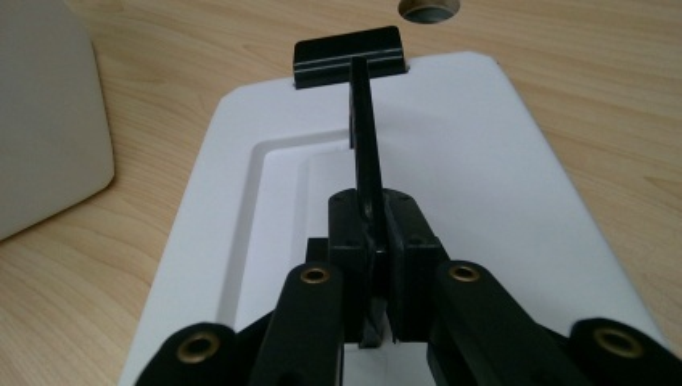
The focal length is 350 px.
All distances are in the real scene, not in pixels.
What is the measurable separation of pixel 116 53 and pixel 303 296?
1.180ft

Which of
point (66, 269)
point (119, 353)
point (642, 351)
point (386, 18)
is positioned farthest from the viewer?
point (386, 18)

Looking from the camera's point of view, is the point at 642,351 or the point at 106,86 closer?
the point at 642,351

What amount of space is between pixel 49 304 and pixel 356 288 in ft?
0.709

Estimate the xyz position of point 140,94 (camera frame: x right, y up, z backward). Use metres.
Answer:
(-0.165, 0.081, -0.287)

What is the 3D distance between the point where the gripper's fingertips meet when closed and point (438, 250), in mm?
42

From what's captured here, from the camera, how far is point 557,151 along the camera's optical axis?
19.9 centimetres

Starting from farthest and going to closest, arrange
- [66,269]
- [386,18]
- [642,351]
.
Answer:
1. [386,18]
2. [66,269]
3. [642,351]

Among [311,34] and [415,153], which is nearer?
[415,153]

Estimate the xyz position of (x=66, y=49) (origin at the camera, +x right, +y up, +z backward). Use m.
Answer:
(-0.203, 0.107, -0.257)

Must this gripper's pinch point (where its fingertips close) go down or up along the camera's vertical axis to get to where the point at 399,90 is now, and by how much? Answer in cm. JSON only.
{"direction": "up", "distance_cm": 7.0}

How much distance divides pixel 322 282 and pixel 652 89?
25.2 centimetres

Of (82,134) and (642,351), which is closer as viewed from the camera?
(642,351)

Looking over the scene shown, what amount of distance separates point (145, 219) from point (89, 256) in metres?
0.039

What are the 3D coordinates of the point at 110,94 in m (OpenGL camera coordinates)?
(-0.194, 0.083, -0.293)

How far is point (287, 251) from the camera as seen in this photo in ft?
0.541

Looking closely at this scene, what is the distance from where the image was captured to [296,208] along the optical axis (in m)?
0.181

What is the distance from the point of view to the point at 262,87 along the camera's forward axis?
0.239 metres

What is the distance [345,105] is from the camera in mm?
214

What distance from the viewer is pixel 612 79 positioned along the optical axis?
8.61 inches

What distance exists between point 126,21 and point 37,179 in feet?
0.733

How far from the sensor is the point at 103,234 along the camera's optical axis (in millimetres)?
219

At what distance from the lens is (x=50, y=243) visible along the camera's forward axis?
0.222 m

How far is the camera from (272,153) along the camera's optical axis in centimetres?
20.8

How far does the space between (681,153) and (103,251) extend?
0.334 m

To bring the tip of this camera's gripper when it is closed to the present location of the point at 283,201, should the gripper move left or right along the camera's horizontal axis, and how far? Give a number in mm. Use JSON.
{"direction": "left", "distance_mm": 39}

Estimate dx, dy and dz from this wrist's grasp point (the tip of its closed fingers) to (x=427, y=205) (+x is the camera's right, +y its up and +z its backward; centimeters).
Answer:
(3.3, 0.1, -5.5)
